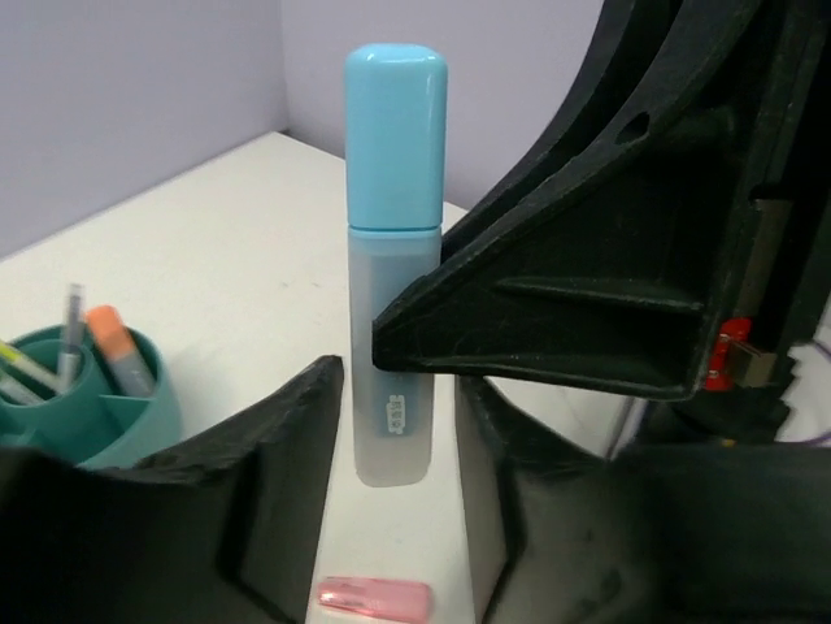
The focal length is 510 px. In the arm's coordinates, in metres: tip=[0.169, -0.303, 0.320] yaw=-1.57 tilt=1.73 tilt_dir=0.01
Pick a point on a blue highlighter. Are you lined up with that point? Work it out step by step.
Blue highlighter: at (396, 81)
Where the gripper would land if lowered vertically: (394, 373)
Error right in the image: about -0.005 m
Error up in the image: about 0.015 m
Image right, in the arm's axes = (cos(yaw), sin(yaw)) = (cos(-1.57), sin(-1.57)) = (0.001, -1.000)
Image up, in the arm's axes = (-sin(yaw), cos(yaw)) = (1.000, 0.001)
Move = error right * image right + error up * image up = -0.005 * (0.001, -1.000) + 0.015 * (1.000, 0.001) = (0.015, 0.005) m
Target = tip + move = (0.169, -0.303) + (0.015, 0.005) = (0.184, -0.298) m
Distance to move = sqrt(0.015^2 + 0.005^2) = 0.016 m
Lined up (within 0.02 m)? 0.016 < 0.02, so yes
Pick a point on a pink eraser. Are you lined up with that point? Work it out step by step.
Pink eraser: at (396, 601)
Where the gripper would land if lowered vertically: (394, 373)
Error right in the image: about 0.020 m
Error up in the image: about 0.039 m, after correcting for the viewing angle (in raw pixels, the point is below the landing spot)
Image right, in the arm's axes = (cos(yaw), sin(yaw)) = (cos(-1.57), sin(-1.57)) = (0.001, -1.000)
Image up, in the arm's axes = (-sin(yaw), cos(yaw)) = (1.000, 0.001)
Move = error right * image right + error up * image up = 0.020 * (0.001, -1.000) + 0.039 * (1.000, 0.001) = (0.039, -0.020) m
Target = tip + move = (0.169, -0.303) + (0.039, -0.020) = (0.208, -0.323) m
Distance to move = sqrt(0.039^2 + (-0.020)^2) = 0.044 m
Lined up (within 0.02 m)? 0.044 >= 0.02, so no
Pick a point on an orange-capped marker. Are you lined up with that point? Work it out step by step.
Orange-capped marker: at (113, 341)
Where the gripper would land if lowered vertically: (394, 373)
Error right in the image: about -0.221 m
Error up in the image: about 0.191 m
Image right, in the arm's axes = (cos(yaw), sin(yaw)) = (cos(-1.57), sin(-1.57)) = (0.001, -1.000)
Image up, in the arm's axes = (-sin(yaw), cos(yaw)) = (1.000, 0.001)
Move = error right * image right + error up * image up = -0.221 * (0.001, -1.000) + 0.191 * (1.000, 0.001) = (0.191, 0.221) m
Target = tip + move = (0.169, -0.303) + (0.191, 0.221) = (0.360, -0.082) m
Distance to move = sqrt(0.191^2 + 0.221^2) = 0.292 m
Lined up (within 0.02 m)? 0.292 >= 0.02, so no
